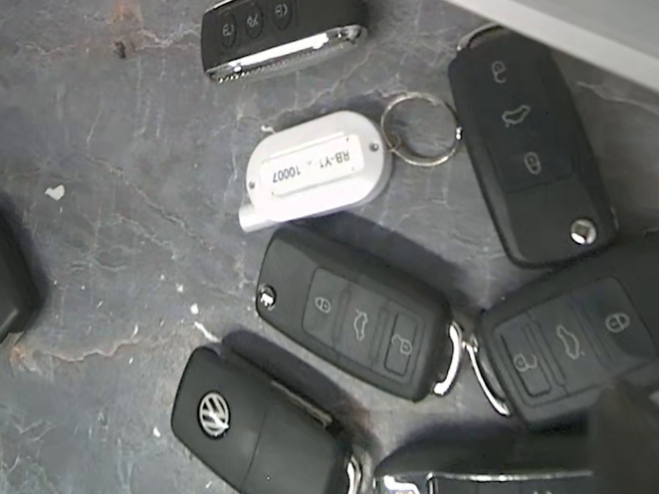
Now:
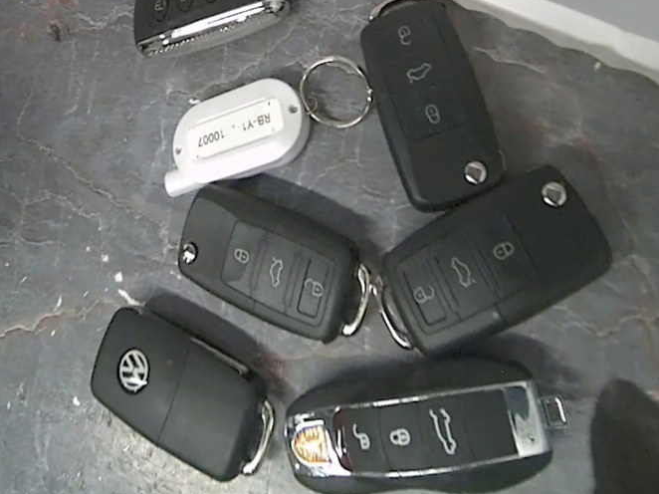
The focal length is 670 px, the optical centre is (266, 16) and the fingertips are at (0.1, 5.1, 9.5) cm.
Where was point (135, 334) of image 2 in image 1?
[214, 376]
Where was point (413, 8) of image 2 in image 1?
[506, 38]
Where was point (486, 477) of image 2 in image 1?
out of view
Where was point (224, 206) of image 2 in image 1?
[302, 250]
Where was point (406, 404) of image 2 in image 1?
[507, 483]
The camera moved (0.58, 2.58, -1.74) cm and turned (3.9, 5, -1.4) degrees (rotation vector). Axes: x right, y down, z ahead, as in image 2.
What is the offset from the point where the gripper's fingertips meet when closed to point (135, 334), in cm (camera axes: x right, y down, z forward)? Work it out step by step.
Same point in image 1: (214, 376)
Lens distortion: small
Corrected for the turn = (214, 376) rotated by (-3.9, -5, 1.4) degrees = (141, 440)
Parallax in y = 440 − 334 = 106 px
Pixels from centre = 440 − 16 = 424 px
Depth = (focal length × move down − pixels from centre × move ahead) / parallax = (670 × 2.58 − 424 × (-1.74)) / 106 = (1728.6 − (-737.76)) / 106 = 2466.36 / 106 = 23.3 cm
Right of the camera ≈ -4.6 cm
Down from the camera ≈ 10.3 cm
From the fingertips = (right, down, depth) − fingertips = (-4.6, 10.3, 23.3) − (0.1, 5.1, 9.5) = (-4.7, 5.2, 13.8) cm
Would closing now pinch that exact spot? no
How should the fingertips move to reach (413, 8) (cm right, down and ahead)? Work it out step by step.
Same point in image 1: (506, 38)
Lens distortion: small
Corrected for the turn = (506, 38) rotated by (-3.9, -5, 1.4) degrees = (442, 88)
Parallax in y = 88 − 8 = 80 px
Pixels from centre = 88 − 16 = 72 px
Depth = (focal length × move down − pixels from centre × move ahead) / parallax = (670 × 2.58 − 72 × (-1.74)) / 80 = (1728.6 − (-125.28)) / 80 = 1853.88 / 80 = 23.2 cm
Right of the camera = (x − centre x) × depth / focal length = (413 − 266) × 23.2 / 670 = 5.1 cm
Down from the camera = (y − centre y) × depth / focal length = (8 − 16) × 23.2 / 670 = -0.3 cm
From the fingertips = (right, down, depth) − fingertips = (5.1, -0.3, 23.2) − (0.1, 5.1, 9.5) = (5.0, -5.4, 13.7) cm
Would closing now pinch that exact spot? no
